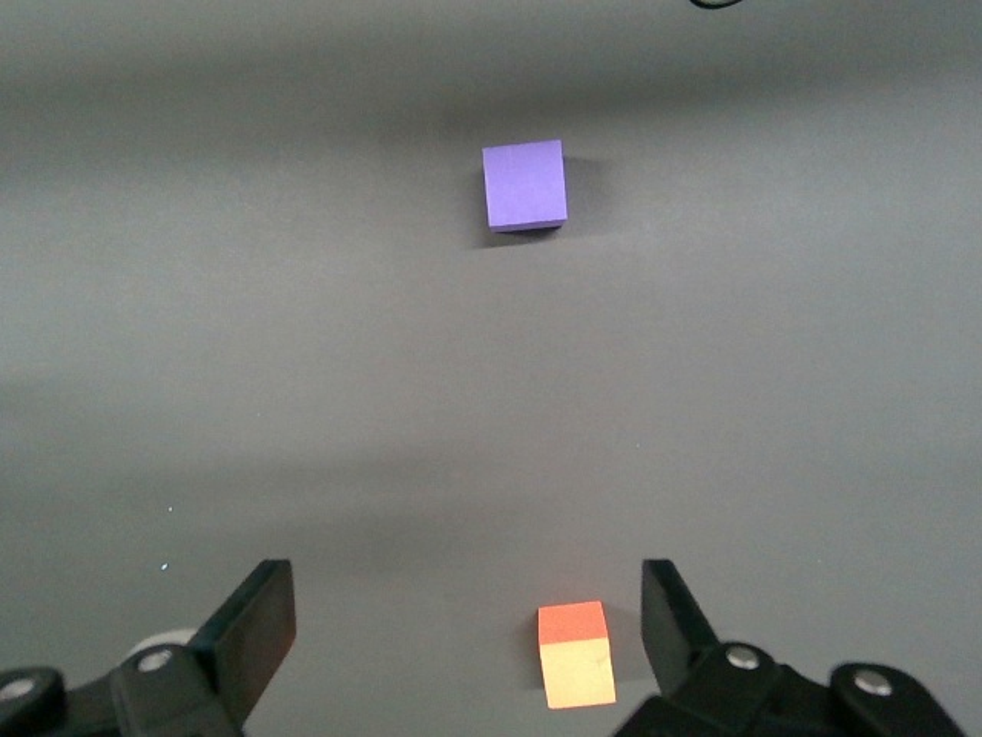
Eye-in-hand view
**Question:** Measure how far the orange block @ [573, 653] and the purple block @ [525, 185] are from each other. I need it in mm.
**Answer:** 401 millimeters

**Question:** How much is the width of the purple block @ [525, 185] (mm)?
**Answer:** 62 millimeters

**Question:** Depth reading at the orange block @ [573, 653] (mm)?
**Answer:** 521 millimeters

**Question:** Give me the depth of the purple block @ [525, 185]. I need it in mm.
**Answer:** 464 millimeters

